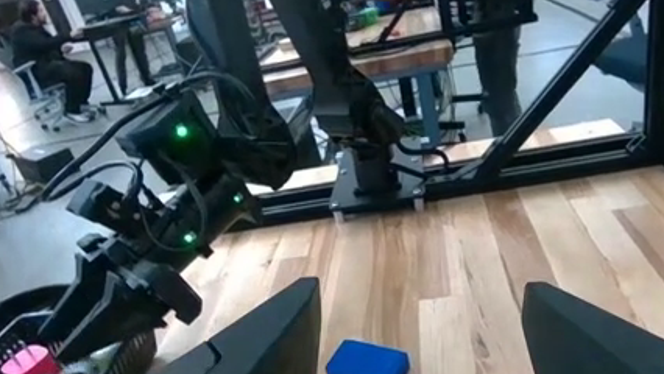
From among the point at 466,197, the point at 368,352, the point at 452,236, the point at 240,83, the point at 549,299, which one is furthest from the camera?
the point at 466,197

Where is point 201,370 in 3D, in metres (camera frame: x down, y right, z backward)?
(0.025, -0.017, -0.068)

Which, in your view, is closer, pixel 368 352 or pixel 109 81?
pixel 368 352

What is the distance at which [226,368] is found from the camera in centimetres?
6.8

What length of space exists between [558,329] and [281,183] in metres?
0.45

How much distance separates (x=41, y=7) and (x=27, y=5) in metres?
0.10

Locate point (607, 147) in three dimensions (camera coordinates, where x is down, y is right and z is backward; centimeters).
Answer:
(-5.3, 36.5, -64.1)

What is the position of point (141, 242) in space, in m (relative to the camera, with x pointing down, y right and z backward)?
(0.047, -0.159, -0.439)

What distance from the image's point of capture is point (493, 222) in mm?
573

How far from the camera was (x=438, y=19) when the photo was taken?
1689 mm

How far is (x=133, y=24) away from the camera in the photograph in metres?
4.78

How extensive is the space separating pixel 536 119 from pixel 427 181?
0.511ft

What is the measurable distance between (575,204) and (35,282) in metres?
2.85

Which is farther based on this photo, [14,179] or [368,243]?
[14,179]

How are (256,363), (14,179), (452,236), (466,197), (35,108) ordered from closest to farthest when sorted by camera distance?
(256,363)
(452,236)
(466,197)
(14,179)
(35,108)

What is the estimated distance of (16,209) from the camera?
3.82 meters

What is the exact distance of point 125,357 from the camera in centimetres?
45.0

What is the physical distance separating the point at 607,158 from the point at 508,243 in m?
0.20

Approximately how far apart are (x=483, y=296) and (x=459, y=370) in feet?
0.31

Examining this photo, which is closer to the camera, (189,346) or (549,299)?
(549,299)

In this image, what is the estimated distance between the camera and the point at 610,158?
60.6 cm

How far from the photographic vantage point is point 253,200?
512mm

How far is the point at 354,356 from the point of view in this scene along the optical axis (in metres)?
0.41
